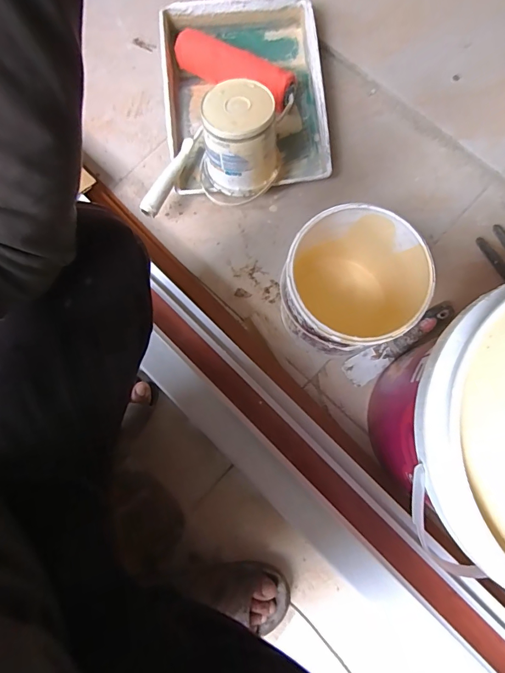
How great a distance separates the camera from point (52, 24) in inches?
7.17

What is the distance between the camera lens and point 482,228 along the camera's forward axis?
0.679 meters

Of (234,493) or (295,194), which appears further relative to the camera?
(295,194)

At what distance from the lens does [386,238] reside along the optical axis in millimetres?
628

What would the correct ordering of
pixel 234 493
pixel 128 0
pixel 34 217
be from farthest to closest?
pixel 128 0
pixel 234 493
pixel 34 217

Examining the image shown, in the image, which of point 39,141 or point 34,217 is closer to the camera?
point 39,141

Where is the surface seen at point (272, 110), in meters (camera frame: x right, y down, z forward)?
(0.028, -0.314, 0.547)

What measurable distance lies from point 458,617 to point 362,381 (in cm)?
32.8

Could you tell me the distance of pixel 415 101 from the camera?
0.723 m

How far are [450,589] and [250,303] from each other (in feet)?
1.601

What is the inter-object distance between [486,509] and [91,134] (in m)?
0.816

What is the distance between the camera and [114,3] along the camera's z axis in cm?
78.6

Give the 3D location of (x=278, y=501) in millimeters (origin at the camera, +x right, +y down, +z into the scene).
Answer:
(36, 235, 562)

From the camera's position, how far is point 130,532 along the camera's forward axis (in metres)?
0.604

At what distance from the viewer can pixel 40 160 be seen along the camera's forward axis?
0.713 feet

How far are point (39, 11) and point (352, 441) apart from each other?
59.0 centimetres

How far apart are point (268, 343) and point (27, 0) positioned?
524 millimetres

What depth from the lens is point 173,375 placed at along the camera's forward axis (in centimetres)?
60.5

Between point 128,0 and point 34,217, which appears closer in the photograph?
point 34,217

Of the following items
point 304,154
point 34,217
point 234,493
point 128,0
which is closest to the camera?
point 34,217

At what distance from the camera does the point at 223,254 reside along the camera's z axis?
26.88 inches

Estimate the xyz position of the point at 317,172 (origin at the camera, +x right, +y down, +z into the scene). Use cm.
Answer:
(10.9, -27.4, 66.1)

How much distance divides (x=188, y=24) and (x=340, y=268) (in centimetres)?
52.2
